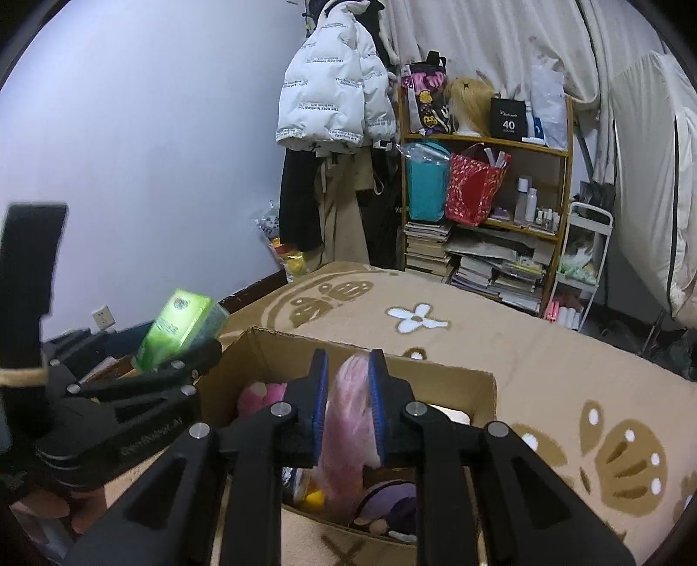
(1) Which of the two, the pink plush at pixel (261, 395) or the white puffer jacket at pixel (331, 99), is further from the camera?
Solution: white puffer jacket
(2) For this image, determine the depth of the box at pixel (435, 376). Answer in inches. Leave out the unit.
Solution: 8.4
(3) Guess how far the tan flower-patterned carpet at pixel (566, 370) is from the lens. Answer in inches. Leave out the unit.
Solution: 11.6
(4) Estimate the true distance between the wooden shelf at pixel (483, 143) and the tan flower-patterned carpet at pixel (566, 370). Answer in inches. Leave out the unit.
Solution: 33.1
